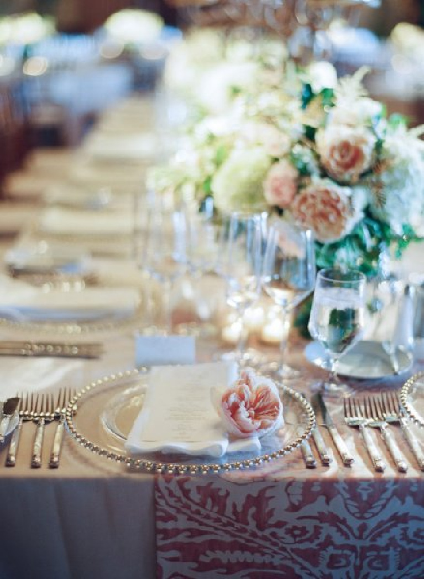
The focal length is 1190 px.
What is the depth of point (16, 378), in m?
1.691
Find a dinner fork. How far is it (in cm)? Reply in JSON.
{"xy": [60, 426], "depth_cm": 154.8}
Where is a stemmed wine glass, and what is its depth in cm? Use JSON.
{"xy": [288, 276], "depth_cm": 167.9}
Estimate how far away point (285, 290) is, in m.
1.690
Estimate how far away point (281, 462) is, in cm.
147.8
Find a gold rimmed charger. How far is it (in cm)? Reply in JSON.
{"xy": [128, 406], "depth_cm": 159.7}
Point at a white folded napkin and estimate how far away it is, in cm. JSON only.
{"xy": [185, 412], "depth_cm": 154.0}
